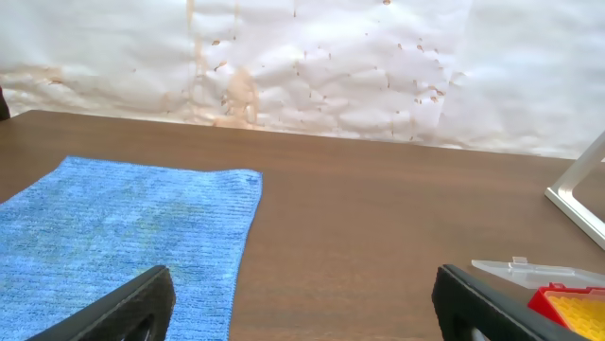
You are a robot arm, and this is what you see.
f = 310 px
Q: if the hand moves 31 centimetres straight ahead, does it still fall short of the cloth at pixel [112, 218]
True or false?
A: false
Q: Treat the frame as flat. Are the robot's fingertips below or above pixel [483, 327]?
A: above
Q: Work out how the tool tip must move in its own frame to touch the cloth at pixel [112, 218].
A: 23.2 centimetres left; 13.6 centimetres down; 21.3 centimetres forward
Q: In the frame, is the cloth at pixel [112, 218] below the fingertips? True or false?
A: false
